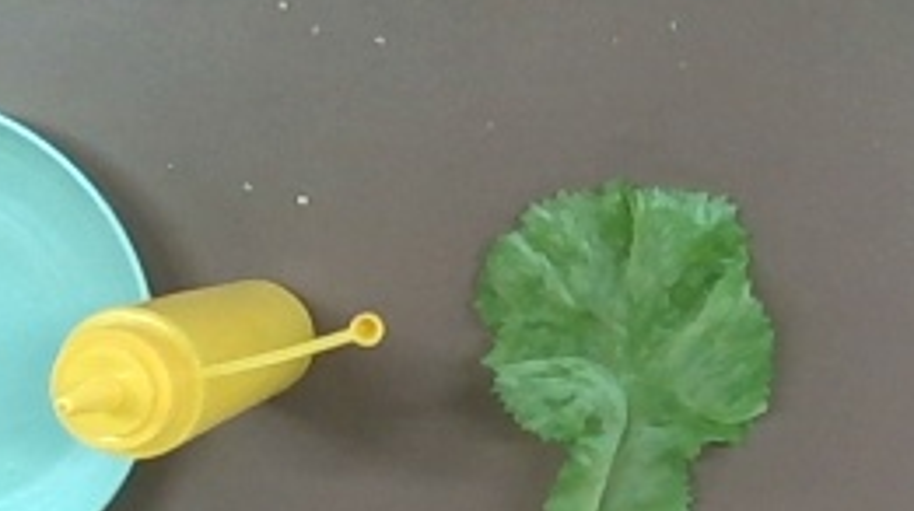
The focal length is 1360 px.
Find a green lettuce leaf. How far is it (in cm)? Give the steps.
Position in the image: (621, 309)
Opposite edges: (505, 404), (773, 336)
Span in the image = sqrt((773 - 505)^2 + (404 - 336)^2) = 276 px
Physical span: about 11.0 cm
Depth = focal length * physical span / span in the image = 1360 * 11.0 / 276 = 54.2 cm
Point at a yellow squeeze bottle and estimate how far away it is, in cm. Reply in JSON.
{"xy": [169, 369], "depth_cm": 40.6}
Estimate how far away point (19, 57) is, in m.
0.543
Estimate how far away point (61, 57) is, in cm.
54.2
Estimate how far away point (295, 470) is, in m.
0.565
